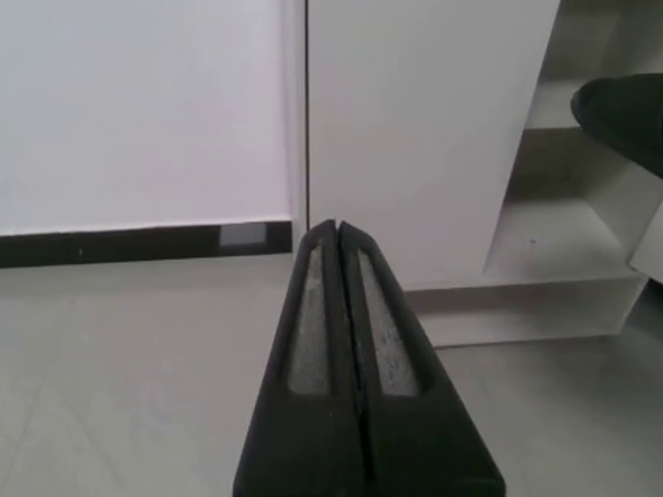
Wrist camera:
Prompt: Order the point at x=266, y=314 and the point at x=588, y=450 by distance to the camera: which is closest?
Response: the point at x=588, y=450

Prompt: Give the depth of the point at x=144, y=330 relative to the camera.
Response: ~70.5 centimeters

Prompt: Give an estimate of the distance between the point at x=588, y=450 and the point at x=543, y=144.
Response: ~43.5 centimeters

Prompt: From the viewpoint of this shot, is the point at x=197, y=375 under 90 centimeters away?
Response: yes

